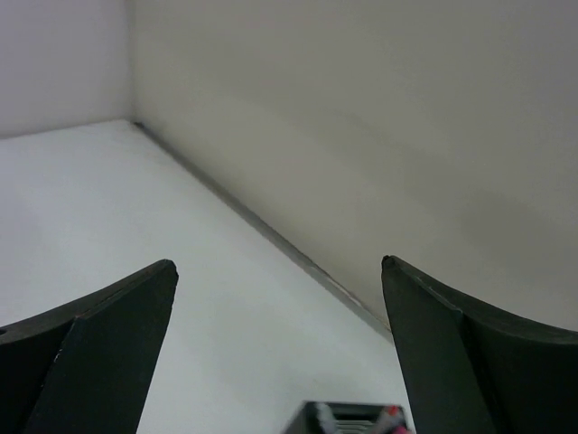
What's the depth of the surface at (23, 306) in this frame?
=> Approximately 18.3 inches.
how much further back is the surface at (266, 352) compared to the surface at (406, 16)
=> By about 3.1 inches.
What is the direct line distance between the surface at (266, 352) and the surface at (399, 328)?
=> I'd say 16.6 inches.
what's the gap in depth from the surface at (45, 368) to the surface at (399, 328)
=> 2.1 inches.
